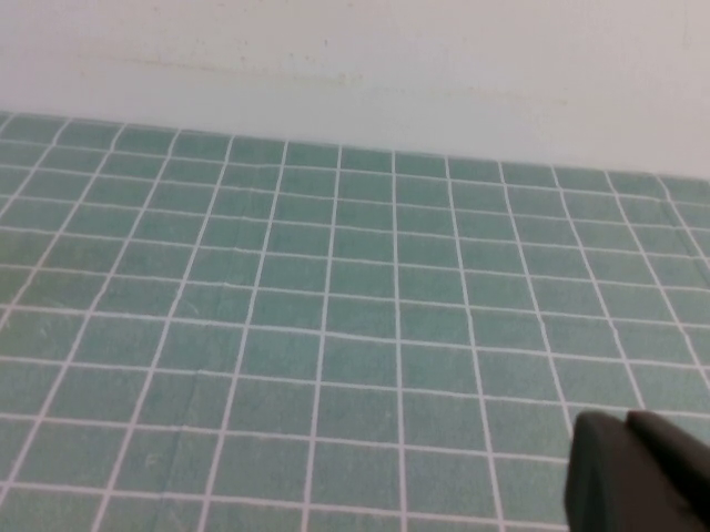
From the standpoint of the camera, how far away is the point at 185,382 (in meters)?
0.397

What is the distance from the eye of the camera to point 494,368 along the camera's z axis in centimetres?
43.3

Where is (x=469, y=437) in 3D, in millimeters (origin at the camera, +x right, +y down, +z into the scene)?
(71, 94, 389)

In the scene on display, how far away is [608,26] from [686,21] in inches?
2.52

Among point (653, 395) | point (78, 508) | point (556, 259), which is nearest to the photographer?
point (78, 508)

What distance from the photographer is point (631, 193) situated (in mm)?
616

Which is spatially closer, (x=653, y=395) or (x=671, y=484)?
(x=671, y=484)

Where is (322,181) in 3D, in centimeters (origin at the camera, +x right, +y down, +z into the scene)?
(-2.1, -8.2, 58.1)

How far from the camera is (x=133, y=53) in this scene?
582 millimetres

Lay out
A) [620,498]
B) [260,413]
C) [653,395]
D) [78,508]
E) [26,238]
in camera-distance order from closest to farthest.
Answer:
1. [620,498]
2. [78,508]
3. [260,413]
4. [653,395]
5. [26,238]

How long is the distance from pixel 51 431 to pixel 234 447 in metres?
0.098

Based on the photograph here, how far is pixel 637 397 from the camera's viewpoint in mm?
428

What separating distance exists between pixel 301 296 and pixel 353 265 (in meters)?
0.053

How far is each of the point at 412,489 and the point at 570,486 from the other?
25.6 centimetres

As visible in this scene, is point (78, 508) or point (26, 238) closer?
point (78, 508)

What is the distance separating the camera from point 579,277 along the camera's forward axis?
0.515m

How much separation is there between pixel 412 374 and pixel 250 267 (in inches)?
5.68

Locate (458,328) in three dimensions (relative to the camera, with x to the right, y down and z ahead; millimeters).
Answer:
(77, 37, 458)

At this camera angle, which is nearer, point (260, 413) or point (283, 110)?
point (260, 413)

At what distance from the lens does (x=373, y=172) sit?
1.969 ft

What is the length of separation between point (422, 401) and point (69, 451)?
0.198 metres

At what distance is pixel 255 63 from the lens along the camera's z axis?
0.587 meters

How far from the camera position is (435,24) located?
1.850 ft
